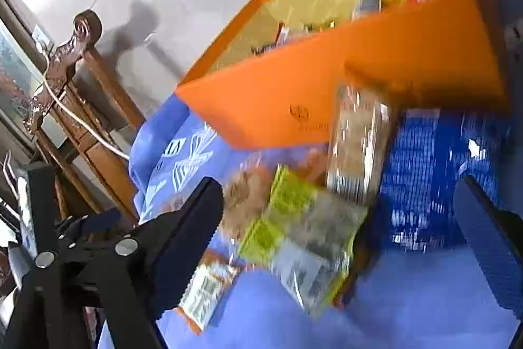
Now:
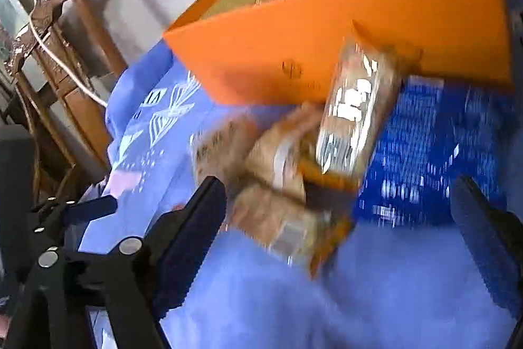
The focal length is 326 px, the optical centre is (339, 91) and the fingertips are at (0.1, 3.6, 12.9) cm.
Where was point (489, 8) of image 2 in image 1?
[475, 34]
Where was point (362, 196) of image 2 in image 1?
[374, 227]
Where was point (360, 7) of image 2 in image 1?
[354, 49]
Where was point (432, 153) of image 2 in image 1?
[435, 180]
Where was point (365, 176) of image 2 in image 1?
[375, 208]
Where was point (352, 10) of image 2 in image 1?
[348, 54]
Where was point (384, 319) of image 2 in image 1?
[404, 337]
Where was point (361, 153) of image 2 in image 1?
[369, 187]
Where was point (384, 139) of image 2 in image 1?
[389, 172]
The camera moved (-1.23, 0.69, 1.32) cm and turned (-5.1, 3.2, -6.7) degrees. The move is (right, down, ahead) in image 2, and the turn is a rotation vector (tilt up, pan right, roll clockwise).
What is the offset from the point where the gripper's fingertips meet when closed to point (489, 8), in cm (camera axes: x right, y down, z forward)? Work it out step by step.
Match in image 1: (475, 34)
Lens distortion: too large to triangulate
Depth: about 16.8 cm
Right of the camera: about 8.6 cm
Down from the camera: about -4.7 cm
From the fingertips = (right, down, depth) - fingertips = (8.6, -4.7, 16.8) - (0.1, 3.6, 12.9) = (8.5, -8.3, 3.9) cm
Is that point where the fingertips would close? no
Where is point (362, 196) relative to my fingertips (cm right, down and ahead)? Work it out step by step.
Match in image 1: (374, 227)
Lens distortion: small
Without the rotation = (374, 227) rotated by (5.1, -3.2, 6.7) degrees = (341, 196)
Disparity in x = 341 - 362 = -21 px
Pixels from centre = 341 - 339 = 2 px
Depth = (focal length * move right - pixels from centre * move ahead) / disparity = (326 * (-1.23) - 2 * 1.32) / (-21) = (-400.98 - 2.64) / (-21) = -403.62 / (-21) = 19.2 cm
Right of the camera: about 1.4 cm
Down from the camera: about 6.4 cm
From the fingertips = (right, down, depth) - fingertips = (1.4, 6.4, 19.2) - (0.1, 3.6, 12.9) = (1.3, 2.8, 6.3) cm
Is that point where the fingertips would close? no
